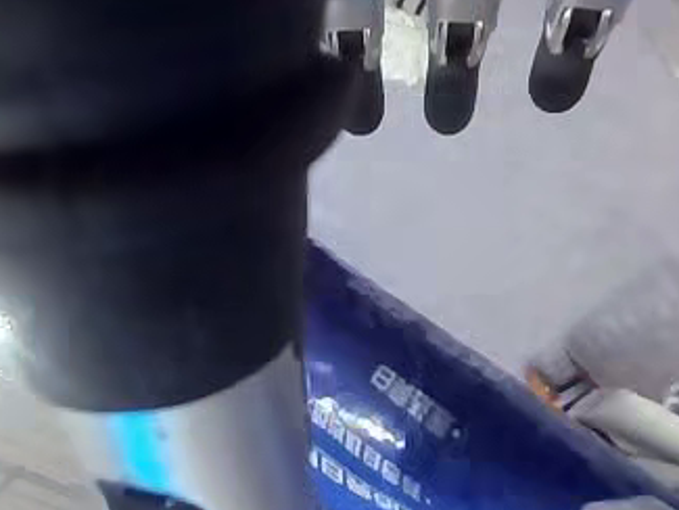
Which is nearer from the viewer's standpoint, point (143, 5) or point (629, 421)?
point (143, 5)

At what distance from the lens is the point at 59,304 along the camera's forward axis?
5.8cm

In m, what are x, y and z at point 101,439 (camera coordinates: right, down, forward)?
(-0.024, 0.019, 0.064)

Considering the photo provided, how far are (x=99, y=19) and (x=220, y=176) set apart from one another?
0.049 ft

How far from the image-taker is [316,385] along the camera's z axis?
0.397 ft

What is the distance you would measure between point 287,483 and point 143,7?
5.4 cm

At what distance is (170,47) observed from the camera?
0.05 metres

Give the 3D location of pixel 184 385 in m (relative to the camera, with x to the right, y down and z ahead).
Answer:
(-0.015, 0.013, 0.062)

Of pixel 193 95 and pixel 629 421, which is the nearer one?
pixel 193 95

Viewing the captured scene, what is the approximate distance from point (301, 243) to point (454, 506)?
67 mm

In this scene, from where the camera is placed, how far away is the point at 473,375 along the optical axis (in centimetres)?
11.9

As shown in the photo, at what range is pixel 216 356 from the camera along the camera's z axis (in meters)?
0.06

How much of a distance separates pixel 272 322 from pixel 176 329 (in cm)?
1.0

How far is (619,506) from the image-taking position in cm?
9.8

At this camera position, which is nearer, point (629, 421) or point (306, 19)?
point (306, 19)

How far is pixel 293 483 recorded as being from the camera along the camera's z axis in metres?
0.08

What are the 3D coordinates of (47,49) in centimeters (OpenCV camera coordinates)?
(-2.2, -1.5, 4.8)

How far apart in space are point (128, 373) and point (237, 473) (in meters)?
0.02

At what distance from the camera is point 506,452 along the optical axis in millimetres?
109

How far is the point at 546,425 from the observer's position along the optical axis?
0.11 m
